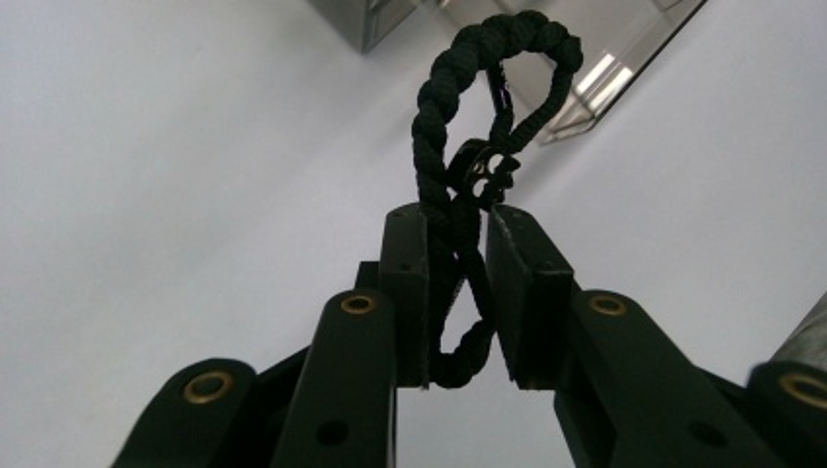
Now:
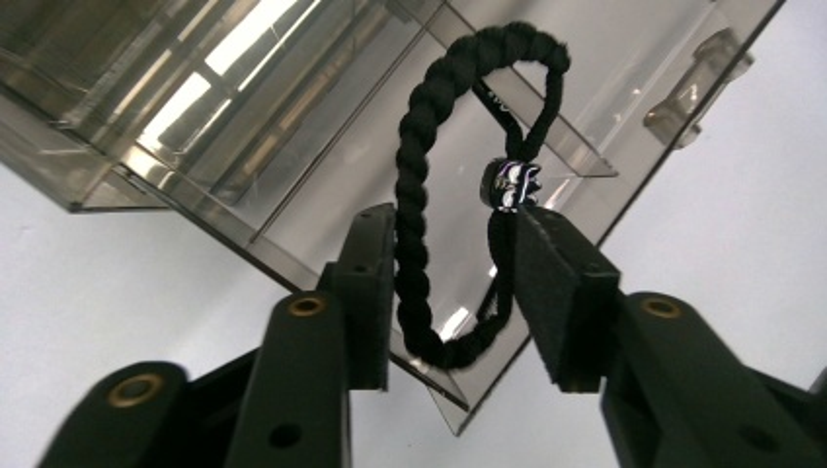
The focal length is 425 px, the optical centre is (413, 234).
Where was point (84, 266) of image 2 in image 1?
[240, 93]
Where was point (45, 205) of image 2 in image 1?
[217, 41]
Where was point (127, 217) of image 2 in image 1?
[279, 58]
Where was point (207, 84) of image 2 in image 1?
out of view
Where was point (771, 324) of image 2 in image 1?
[795, 226]
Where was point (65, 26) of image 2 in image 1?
out of view
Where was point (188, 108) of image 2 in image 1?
out of view
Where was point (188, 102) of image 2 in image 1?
out of view
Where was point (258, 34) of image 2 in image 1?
out of view
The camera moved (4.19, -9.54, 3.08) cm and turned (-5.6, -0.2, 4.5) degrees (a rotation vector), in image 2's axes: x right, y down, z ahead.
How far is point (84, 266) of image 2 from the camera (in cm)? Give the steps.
Match in image 1: (240, 93)
Lens distortion: small
Without the rotation = (240, 93) rotated by (5.6, 0.2, -4.5) degrees = (223, 60)
Parallax in y = 60 - 266 = -206 px
Pixels from centre = 60 - 234 = -174 px
Depth = (focal length · move down - pixels from centre · move ahead) / parallax = (425 · (-9.54) - (-174) · 3.08) / (-206) = (-4054.5 - (-535.92)) / (-206) = -3518.58 / (-206) = 17.1 cm
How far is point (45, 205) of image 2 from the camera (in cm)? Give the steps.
Match in image 1: (217, 41)
Lens distortion: small
Without the rotation = (217, 41) rotated by (5.6, 0.2, -4.5) degrees = (192, 6)
Parallax in y = 6 - 205 = -199 px
Pixels from centre = 6 - 234 = -228 px
Depth = (focal length · move down - pixels from centre · move ahead) / parallax = (425 · (-9.54) - (-228) · 3.08) / (-199) = (-4054.5 - (-702.24)) / (-199) = -3352.26 / (-199) = 16.8 cm
